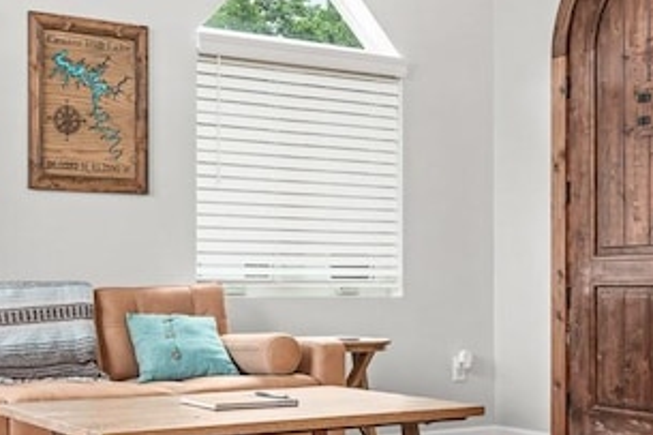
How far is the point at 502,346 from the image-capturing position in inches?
224

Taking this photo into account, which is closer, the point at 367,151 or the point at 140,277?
the point at 140,277

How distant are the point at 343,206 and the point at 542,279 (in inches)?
41.8

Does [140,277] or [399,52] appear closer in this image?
[140,277]

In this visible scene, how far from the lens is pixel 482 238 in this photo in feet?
18.9

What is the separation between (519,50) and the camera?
5687 millimetres

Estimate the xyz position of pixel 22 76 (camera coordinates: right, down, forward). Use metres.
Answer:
(-1.23, -0.58, 4.33)

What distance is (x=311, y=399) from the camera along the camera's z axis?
304cm

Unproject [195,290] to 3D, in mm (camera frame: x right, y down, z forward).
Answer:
(-547, 305, 4500)

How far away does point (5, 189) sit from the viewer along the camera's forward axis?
4256 millimetres

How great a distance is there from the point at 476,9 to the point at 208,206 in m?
1.90

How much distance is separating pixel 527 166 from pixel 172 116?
1.90 metres

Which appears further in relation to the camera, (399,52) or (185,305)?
(399,52)

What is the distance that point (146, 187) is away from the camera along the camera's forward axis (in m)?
4.62

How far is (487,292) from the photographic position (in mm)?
5724

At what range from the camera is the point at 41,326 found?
3.91m

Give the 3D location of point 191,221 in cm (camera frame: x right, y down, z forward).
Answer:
(-60, 2, 476)

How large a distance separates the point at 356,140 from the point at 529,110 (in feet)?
2.98

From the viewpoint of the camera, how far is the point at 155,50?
4689 millimetres

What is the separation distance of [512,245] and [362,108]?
3.49 ft

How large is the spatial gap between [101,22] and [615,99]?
7.79 ft
